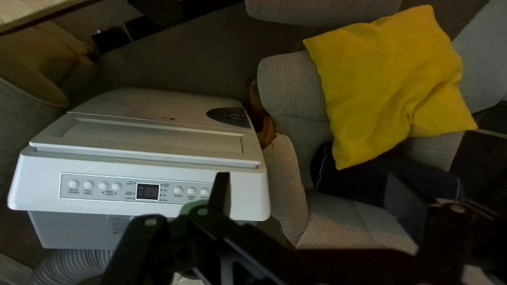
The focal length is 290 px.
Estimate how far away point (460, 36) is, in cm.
141.7
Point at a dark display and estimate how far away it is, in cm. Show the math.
Location: (147, 189)
Edges: (137, 191), (158, 192)
Size in the image = √((158 − 137)² + (192 − 191)²) = 21 px
Actual size ≈ 4.0 cm
Distance = focal length × actual size ÷ size in the image = 290 × 4.0 ÷ 21 = 55.2 cm
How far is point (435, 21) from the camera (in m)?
0.840
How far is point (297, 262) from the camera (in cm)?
7.9
